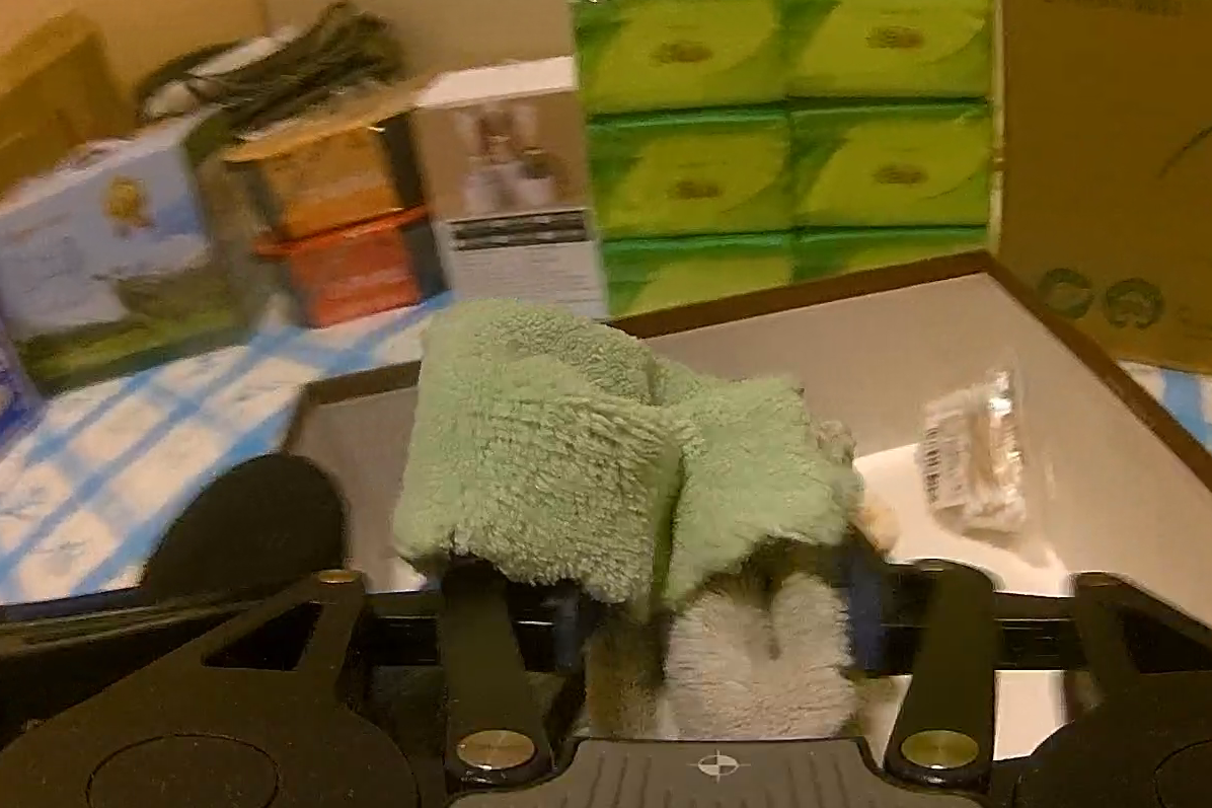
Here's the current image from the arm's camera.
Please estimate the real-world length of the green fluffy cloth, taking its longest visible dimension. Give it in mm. 74 mm.
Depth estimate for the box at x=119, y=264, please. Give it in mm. 524 mm.
